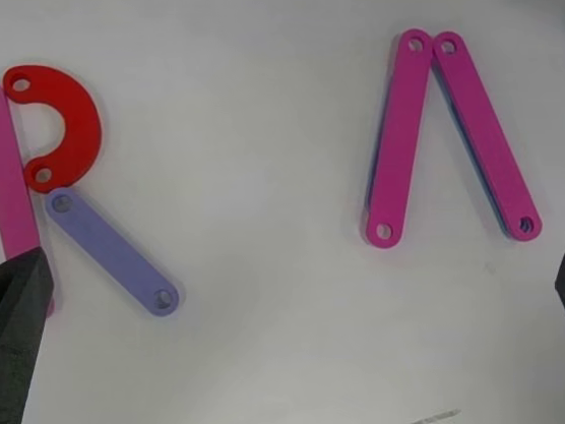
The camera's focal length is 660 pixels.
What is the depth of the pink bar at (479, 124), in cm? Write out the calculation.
Actual size ≈ 13.2 cm
Edge pixels: (441, 33), (529, 239)
Size in the image = √((529 - 441)² + (239 - 33)²) = 224 px
Depth = focal length · actual size / size in the image = 660 · 13.2 / 224 = 38.9 cm
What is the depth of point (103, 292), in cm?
34.1
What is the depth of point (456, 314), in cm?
37.0
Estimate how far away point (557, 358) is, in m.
0.376
